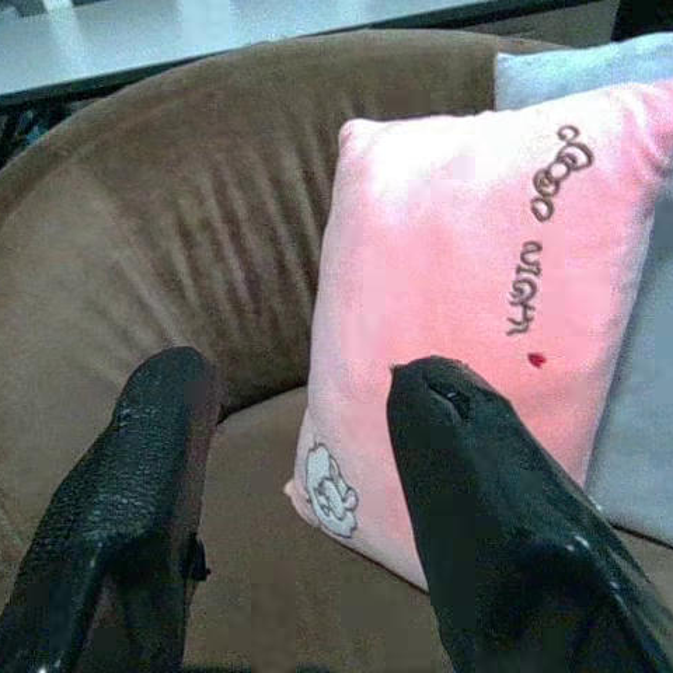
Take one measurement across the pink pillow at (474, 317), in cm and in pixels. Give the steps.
Physical size: about 23.0 cm
Edges: (318, 294), (621, 340)
Size in the image = sqrt((621 - 318)^2 + (340 - 294)^2) = 306 px
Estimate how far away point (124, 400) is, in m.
0.079
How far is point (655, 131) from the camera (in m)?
0.350
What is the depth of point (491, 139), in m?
0.406
